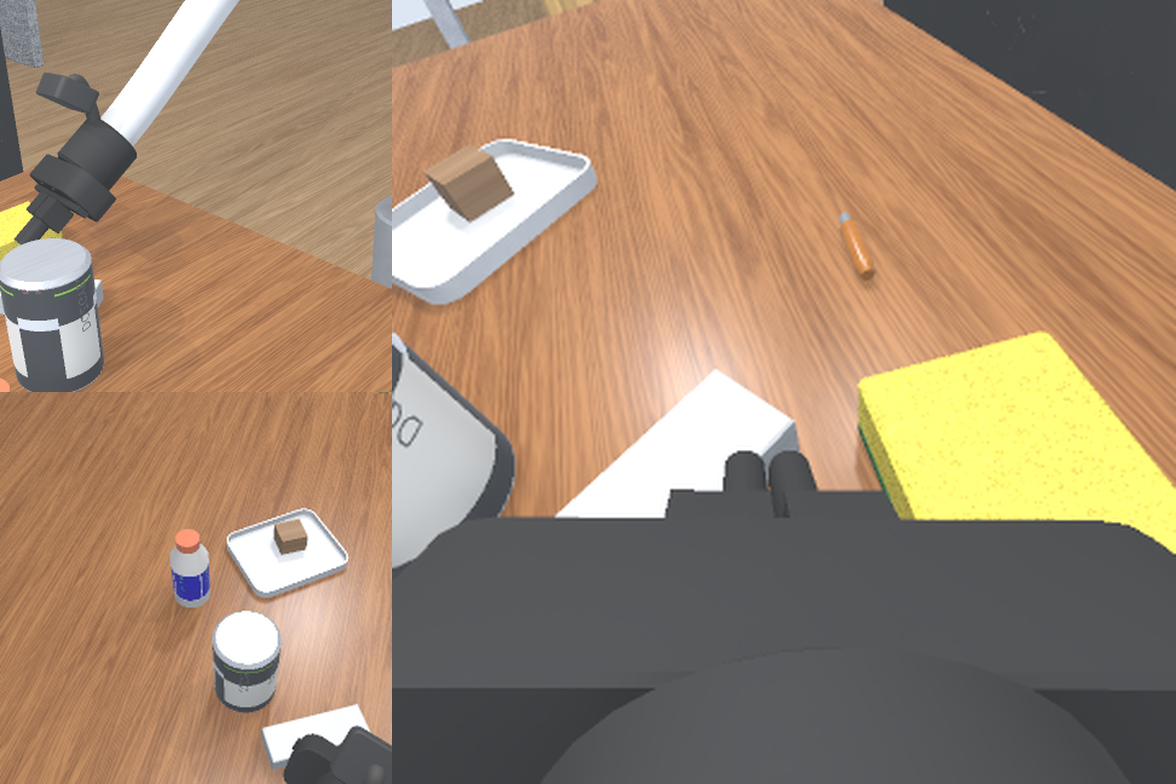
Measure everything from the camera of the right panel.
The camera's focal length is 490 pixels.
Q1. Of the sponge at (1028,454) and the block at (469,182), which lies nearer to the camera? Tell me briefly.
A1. Pretty sure it's the sponge.

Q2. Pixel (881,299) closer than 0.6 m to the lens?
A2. Yes

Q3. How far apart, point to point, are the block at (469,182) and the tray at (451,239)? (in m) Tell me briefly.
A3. Around 0.039 m.

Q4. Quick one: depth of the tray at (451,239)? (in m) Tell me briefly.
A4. I'd say 0.313 m.

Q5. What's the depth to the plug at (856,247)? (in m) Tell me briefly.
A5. Looks like 0.245 m.

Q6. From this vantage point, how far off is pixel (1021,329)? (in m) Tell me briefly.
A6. It's about 0.216 m away.

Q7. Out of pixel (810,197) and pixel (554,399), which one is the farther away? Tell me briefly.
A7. Pixel (810,197) is the more distant one.

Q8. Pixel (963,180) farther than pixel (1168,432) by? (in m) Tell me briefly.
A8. Approximately 0.099 m.

